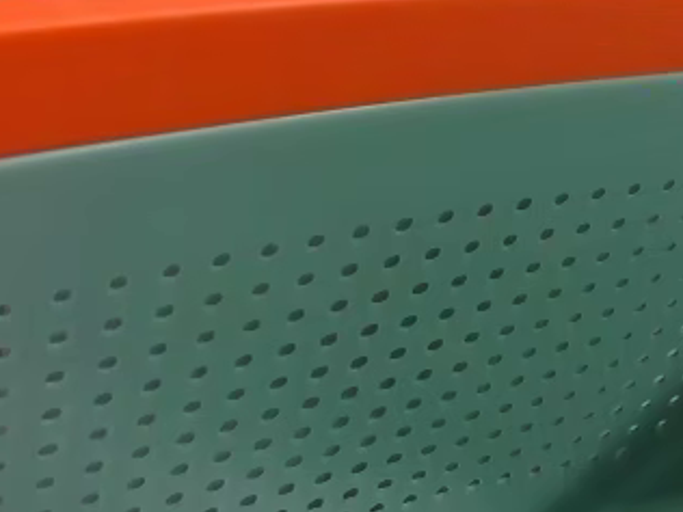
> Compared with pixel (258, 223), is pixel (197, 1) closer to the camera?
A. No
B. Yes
B. Yes
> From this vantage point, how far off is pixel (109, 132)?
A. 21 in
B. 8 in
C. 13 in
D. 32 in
B. 8 in
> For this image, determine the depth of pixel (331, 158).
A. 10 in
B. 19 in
A. 10 in
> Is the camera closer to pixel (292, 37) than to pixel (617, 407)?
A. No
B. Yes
B. Yes
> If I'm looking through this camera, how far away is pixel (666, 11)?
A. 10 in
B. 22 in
A. 10 in
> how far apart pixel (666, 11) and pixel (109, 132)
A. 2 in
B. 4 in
B. 4 in
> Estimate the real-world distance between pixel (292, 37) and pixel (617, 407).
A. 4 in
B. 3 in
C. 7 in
C. 7 in
